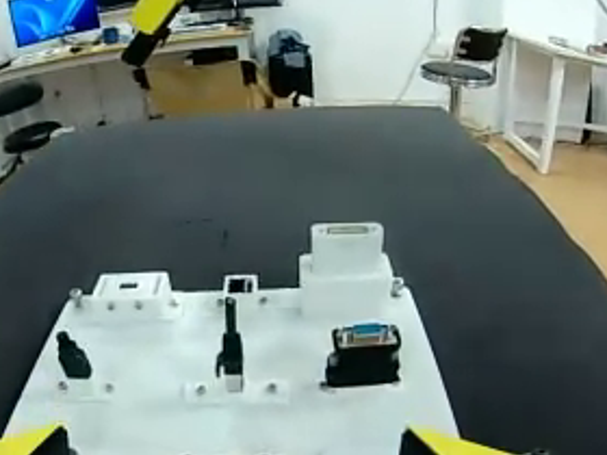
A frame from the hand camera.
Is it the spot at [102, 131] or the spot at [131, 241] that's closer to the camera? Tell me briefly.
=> The nearer one is the spot at [131, 241].
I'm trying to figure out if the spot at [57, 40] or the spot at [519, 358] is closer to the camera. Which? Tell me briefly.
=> The spot at [519, 358] is the nearer one.
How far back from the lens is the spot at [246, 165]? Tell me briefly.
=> About 549 mm.
